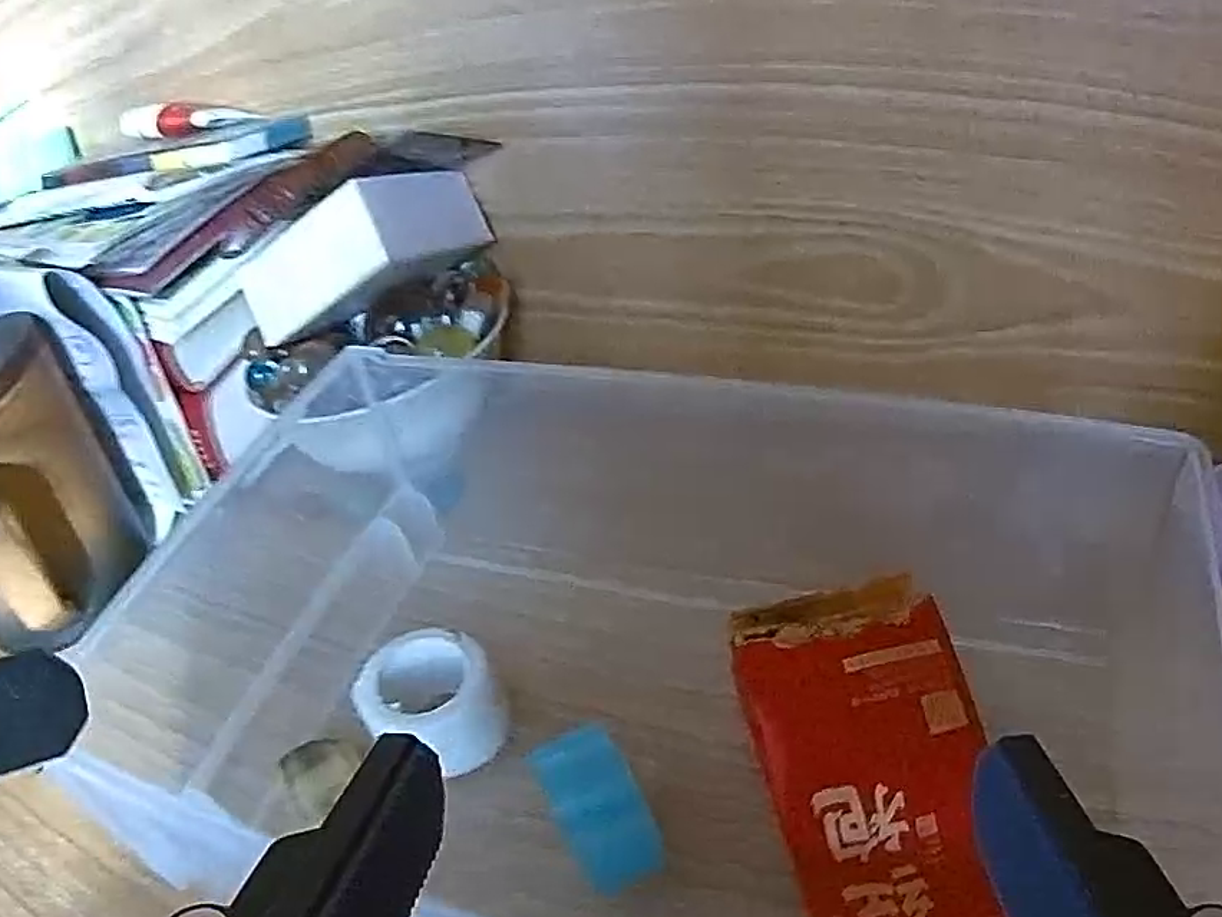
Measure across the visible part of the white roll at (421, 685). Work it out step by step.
Actual size: about 4.4 cm
Edges: (369, 657), (509, 734)
Size in the image = sqrt((509 - 369)^2 + (734 - 657)^2) = 160 px
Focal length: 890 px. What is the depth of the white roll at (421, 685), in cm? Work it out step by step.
Depth = focal length * actual size / size in the image = 890 * 4.4 / 160 = 24.5 cm
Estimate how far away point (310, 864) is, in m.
0.08
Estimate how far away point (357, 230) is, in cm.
27.3
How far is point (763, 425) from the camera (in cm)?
23.7
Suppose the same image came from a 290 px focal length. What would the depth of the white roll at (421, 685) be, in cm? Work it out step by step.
Depth = focal length * actual size / size in the image = 290 * 4.4 / 160 = 8.0 cm
